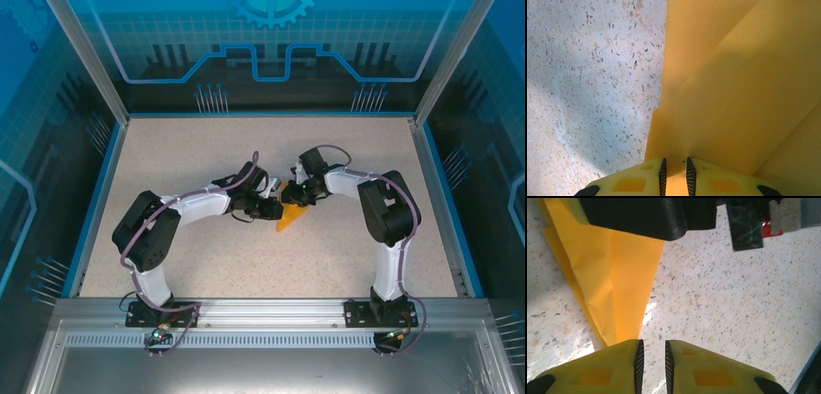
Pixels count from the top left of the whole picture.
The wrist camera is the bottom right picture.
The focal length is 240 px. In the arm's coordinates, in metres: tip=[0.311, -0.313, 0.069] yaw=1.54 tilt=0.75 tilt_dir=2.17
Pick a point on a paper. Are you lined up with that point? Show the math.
Paper: at (616, 278)
Going straight down, the gripper lands at: (598, 318)
Offset right in the image ≈ 0.013 m
Offset up in the image ≈ 0.022 m
Image right, in the arm's axes = (cos(yaw), sin(yaw)) = (cos(1.54), sin(1.54)) = (0.031, 1.000)
Image up, in the arm's axes = (-sin(yaw), cos(yaw)) = (-1.000, 0.031)
Move = offset right * image right + offset up * image up = 0.013 * (0.031, 1.000) + 0.022 * (-1.000, 0.031) = (-0.022, 0.014) m
Goal = tip + move = (0.311, -0.313) + (-0.022, 0.014) = (0.289, -0.299) m
Length of the move = sqrt((-0.022)^2 + 0.014^2) = 0.026 m
Lined up (within 0.02 m)? 0.026 >= 0.02, so no
